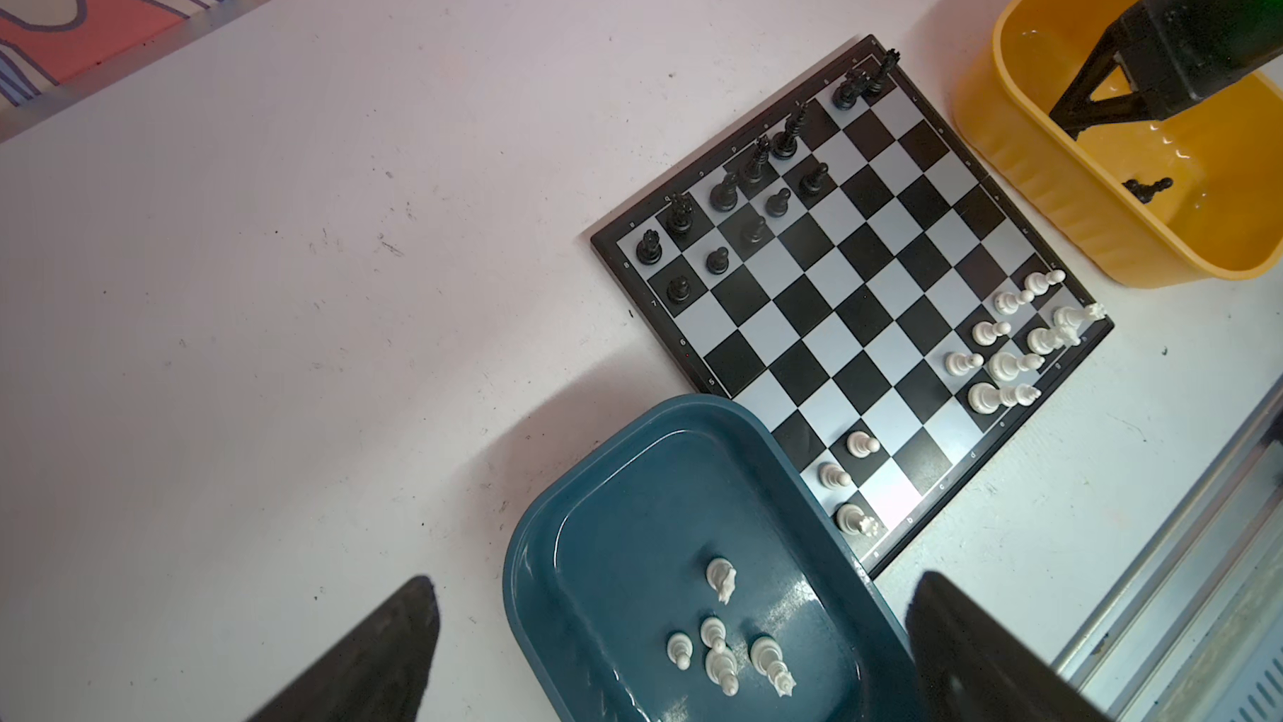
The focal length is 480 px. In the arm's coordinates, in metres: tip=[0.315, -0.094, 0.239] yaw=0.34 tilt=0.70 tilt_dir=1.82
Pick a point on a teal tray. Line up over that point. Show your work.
Teal tray: pixel (633, 507)
Where the gripper would land: (636, 504)
Offset right in the picture ~ -0.002 m
Offset up in the picture ~ -0.002 m
Picture right, in the arm's axes = (cos(yaw), sin(yaw)) = (cos(0.34), sin(0.34)) = (0.943, 0.333)
Picture up, in the arm's axes = (-sin(yaw), cos(yaw)) = (-0.333, 0.943)
Move = offset right * picture right + offset up * picture up = -0.002 * (0.943, 0.333) + (-0.002) * (-0.333, 0.943) = (-0.001, -0.003) m
Target = tip + move = (0.315, -0.094) + (-0.001, -0.003) = (0.314, -0.097) m
Distance to move = sqrt((-0.001)**2 + (-0.003)**2) = 0.003 m
Lined up already (within 0.02 m)? 0.003 < 0.02, so yes
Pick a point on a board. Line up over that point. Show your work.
Board: pixel (854, 301)
Where the gripper would land: (636, 504)
Offset right in the picture ~ 0.155 m
Offset up in the picture ~ 0.129 m
Picture right, in the arm's axes = (cos(yaw), sin(yaw)) = (cos(0.34), sin(0.34)) = (0.943, 0.333)
Picture up, in the arm's axes = (-sin(yaw), cos(yaw)) = (-0.333, 0.943)
Move = offset right * picture right + offset up * picture up = 0.155 * (0.943, 0.333) + 0.129 * (-0.333, 0.943) = (0.103, 0.173) m
Target = tip + move = (0.315, -0.094) + (0.103, 0.173) = (0.418, 0.079) m
Distance to move = sqrt(0.103**2 + 0.173**2) = 0.201 m
Lined up already (within 0.02 m)? 0.201 >= 0.02, so no
